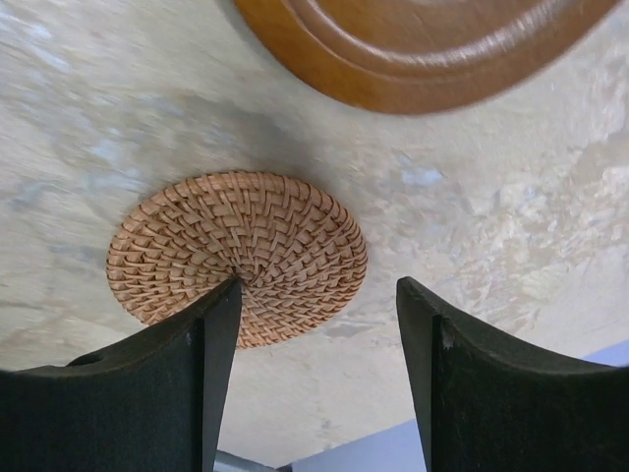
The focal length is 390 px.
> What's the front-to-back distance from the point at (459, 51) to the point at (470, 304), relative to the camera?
My estimate is 111mm.
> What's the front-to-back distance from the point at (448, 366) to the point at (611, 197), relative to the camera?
My estimate is 79mm.
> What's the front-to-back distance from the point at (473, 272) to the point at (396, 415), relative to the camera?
My estimate is 124mm.
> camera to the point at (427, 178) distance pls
Roughly 139mm from the viewpoint.
